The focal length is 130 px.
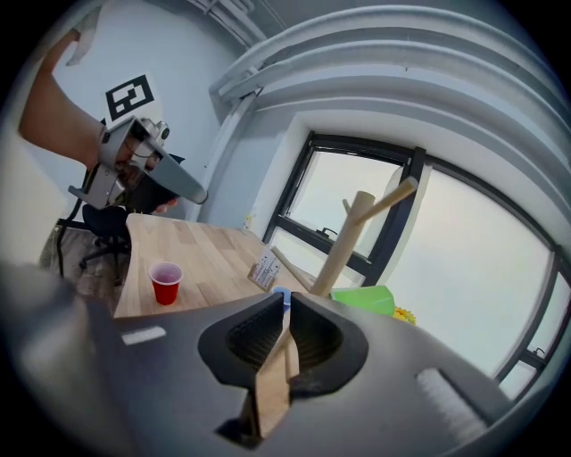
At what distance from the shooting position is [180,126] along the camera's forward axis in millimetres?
1065

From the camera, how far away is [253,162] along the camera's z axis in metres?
1.110

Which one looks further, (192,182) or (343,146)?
(343,146)

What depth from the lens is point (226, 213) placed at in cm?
123.3

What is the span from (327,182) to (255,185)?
1.964 feet

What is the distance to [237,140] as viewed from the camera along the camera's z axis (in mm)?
1367

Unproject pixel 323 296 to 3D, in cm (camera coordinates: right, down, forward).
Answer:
(3.9, 7.9, 13.6)

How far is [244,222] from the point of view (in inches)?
37.63

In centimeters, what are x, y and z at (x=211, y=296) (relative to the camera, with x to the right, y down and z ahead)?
(-20.7, 19.1, 30.9)

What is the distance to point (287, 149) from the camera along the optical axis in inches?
40.40

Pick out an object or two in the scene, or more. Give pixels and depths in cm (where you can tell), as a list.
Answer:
- tree [348, 236]: 13.1 cm
- red cup [165, 283]

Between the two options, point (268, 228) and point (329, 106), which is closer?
point (329, 106)

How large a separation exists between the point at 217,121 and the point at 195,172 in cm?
70.4

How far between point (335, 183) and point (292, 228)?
52.3 centimetres

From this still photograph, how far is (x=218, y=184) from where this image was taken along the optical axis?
1.435m

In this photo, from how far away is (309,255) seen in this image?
1074 millimetres

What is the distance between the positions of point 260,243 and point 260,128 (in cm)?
113.7

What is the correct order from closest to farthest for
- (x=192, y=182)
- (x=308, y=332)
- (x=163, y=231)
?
(x=308, y=332), (x=192, y=182), (x=163, y=231)
